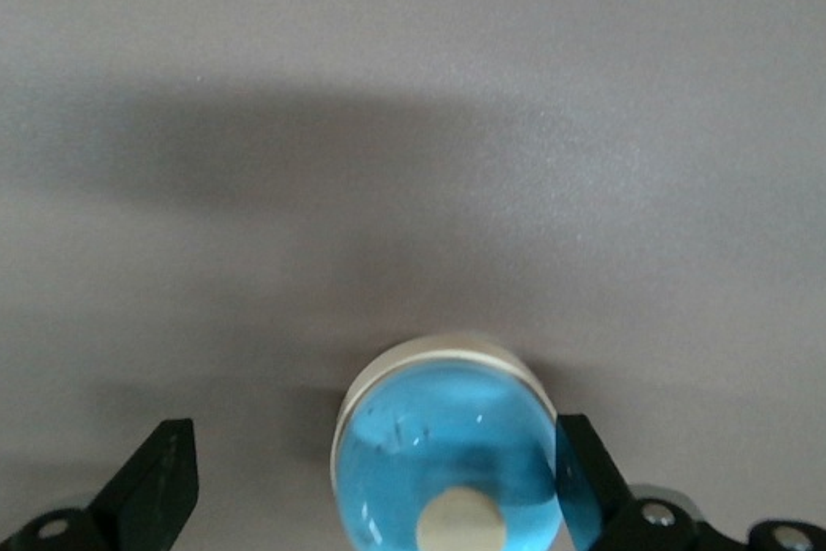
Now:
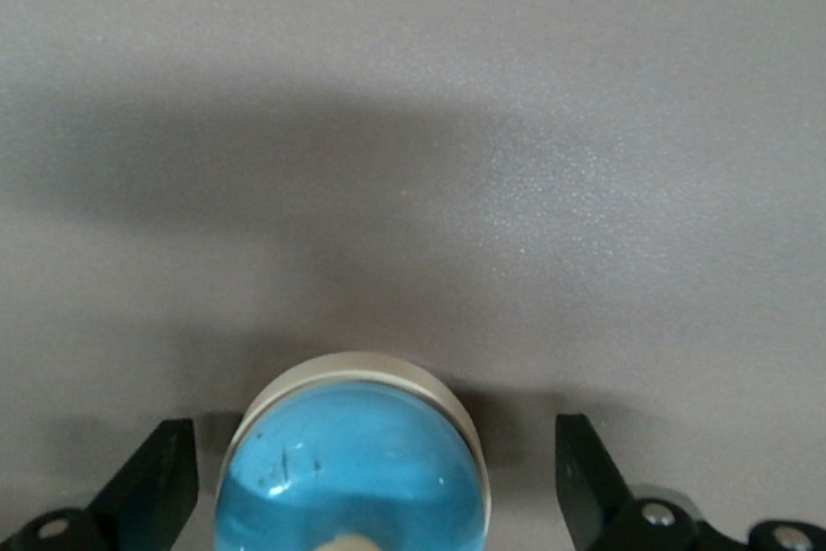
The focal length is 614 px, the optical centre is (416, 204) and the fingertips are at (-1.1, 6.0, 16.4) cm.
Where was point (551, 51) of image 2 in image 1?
[553, 43]
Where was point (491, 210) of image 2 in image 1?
[503, 195]
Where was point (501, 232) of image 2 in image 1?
[513, 215]
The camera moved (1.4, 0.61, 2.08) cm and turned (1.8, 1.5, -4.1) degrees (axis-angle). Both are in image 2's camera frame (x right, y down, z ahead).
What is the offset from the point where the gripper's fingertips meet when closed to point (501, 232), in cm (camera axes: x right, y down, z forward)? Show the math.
Match in image 1: (513, 215)
Lens distortion: small
Without the rotation = (513, 215) rotated by (-1.8, -1.5, 4.1) degrees = (495, 241)
Parallax in y = 241 - 232 = 9 px, too small to triangulate
Depth by eye ~ 14.9 cm
Right of the camera = (x - centre x) * depth / focal length = (501 - 416) * 14.9 / 614 = 2.1 cm
Down from the camera = (y - centre y) * depth / focal length = (232 - 204) * 14.9 / 614 = 0.7 cm
Offset = (right, down, depth) - fingertips = (2.1, 0.7, 14.9) - (-1.1, 6.0, 16.4) = (3.2, -5.3, -1.5) cm
Between the fingers? no
